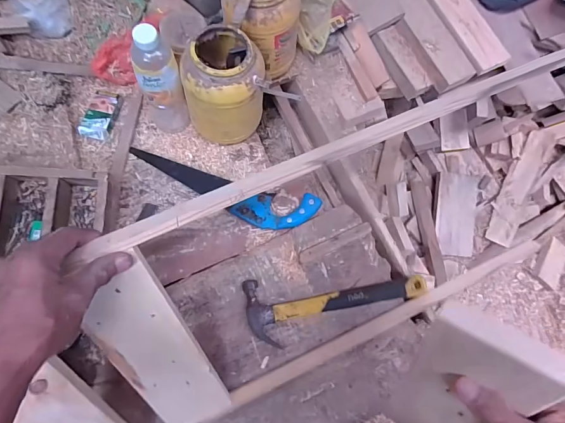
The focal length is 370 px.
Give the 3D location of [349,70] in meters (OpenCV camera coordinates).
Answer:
(0.159, -0.333, 0.868)

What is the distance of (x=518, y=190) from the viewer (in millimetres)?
1193

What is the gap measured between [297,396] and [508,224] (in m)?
0.964

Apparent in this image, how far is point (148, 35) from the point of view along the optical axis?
57.8cm

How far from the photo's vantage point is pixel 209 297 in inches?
26.88

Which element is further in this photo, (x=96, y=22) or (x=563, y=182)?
(x=563, y=182)

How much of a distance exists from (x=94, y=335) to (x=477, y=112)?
1.064 m

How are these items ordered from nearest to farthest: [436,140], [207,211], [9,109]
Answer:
[207,211] → [9,109] → [436,140]

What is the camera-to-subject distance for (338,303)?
0.663m

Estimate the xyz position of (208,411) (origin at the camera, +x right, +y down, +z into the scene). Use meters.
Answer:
(-0.118, 0.319, 0.585)

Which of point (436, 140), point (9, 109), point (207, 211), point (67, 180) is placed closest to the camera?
point (207, 211)

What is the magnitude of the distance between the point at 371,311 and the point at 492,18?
2.616 feet

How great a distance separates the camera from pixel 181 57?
667mm

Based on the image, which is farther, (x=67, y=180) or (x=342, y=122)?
(x=342, y=122)

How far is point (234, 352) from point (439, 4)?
939 mm

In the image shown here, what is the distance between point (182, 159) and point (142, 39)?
271mm

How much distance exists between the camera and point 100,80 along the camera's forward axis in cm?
83.9

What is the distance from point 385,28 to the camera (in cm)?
90.0

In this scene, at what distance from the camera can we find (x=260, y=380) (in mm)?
635

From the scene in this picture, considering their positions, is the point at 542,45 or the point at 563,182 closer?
the point at 542,45

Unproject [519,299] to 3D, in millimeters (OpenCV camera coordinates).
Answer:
(803, 298, 1250)

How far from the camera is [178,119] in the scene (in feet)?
2.569

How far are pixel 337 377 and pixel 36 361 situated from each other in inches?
19.11
